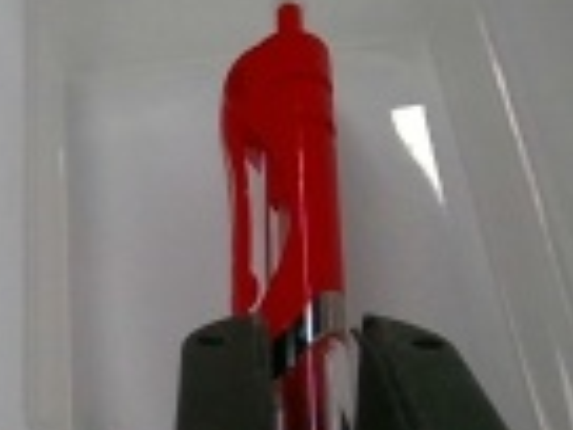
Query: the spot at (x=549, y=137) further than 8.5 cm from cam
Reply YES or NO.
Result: YES
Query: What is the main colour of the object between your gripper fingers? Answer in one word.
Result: Red
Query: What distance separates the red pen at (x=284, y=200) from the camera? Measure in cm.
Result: about 11.6 cm
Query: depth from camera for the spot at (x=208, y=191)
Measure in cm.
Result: about 15.5 cm
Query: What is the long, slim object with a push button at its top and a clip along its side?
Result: It is a retractable pen.
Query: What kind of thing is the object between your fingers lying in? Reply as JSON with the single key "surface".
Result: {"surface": "plastic tray"}
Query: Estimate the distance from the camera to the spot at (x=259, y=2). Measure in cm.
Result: about 17.9 cm
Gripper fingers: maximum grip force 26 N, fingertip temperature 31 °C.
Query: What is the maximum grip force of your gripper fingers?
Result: The maximum grip force of my gripper fingers is 26 N.
